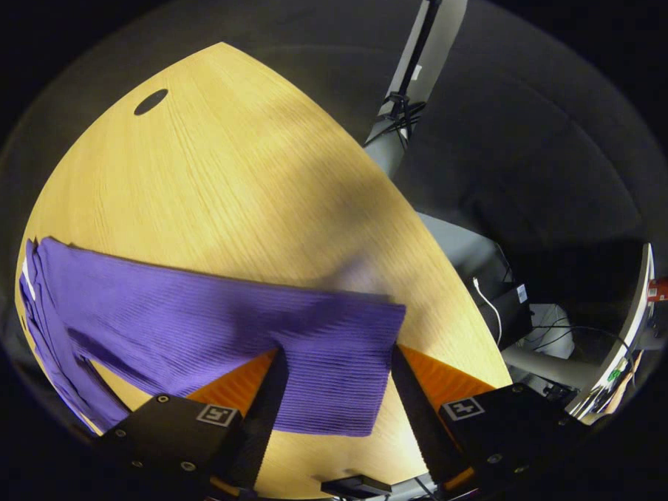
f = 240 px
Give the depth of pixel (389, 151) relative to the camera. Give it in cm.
87.4 centimetres
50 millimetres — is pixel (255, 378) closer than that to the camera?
nope
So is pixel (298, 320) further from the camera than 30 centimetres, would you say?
nope
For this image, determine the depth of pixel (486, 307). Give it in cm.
47.0 centimetres
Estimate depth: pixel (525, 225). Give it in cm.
57.5 centimetres
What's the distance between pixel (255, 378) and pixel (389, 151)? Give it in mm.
975 millimetres
